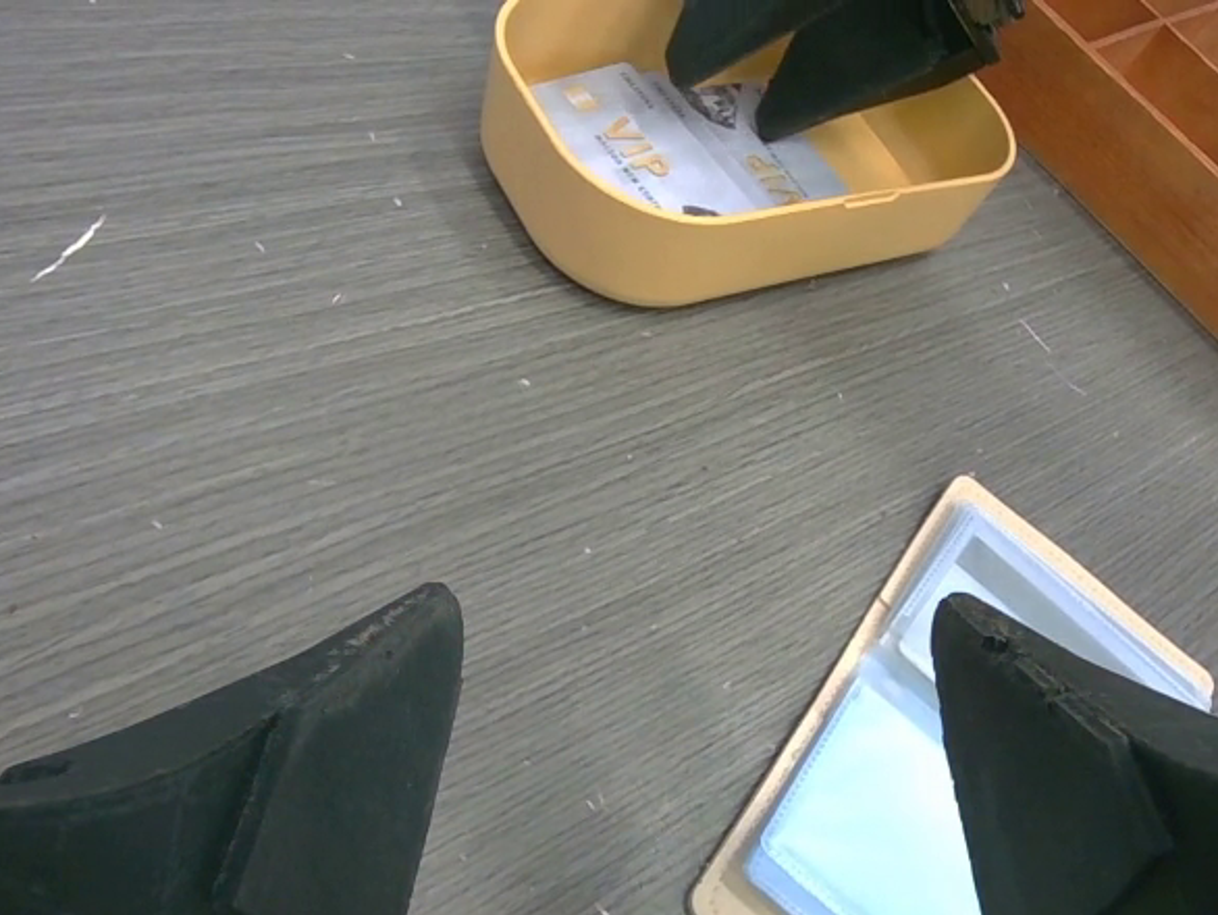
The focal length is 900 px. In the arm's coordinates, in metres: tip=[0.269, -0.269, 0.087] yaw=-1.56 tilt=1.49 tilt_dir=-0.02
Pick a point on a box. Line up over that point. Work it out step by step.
Box: at (921, 154)
Where the gripper would land: (587, 751)
Error right in the image ≈ 0.106 m
Error up in the image ≈ 0.238 m
Image right, in the arm's axes = (cos(yaw), sin(yaw)) = (cos(-1.56), sin(-1.56)) = (0.011, -1.000)
Image up, in the arm's axes = (-sin(yaw), cos(yaw)) = (1.000, 0.011)
Move = error right × image right + error up × image up = 0.106 × (0.011, -1.000) + 0.238 × (1.000, 0.011) = (0.239, -0.103) m
New position = tip + move = (0.269, -0.269) + (0.239, -0.103) = (0.508, -0.372) m
Distance to move = √(0.239² + (-0.103)²) = 0.260 m
Lined up to begin with (within 0.02 m)? 0.260 ≥ 0.02, so no
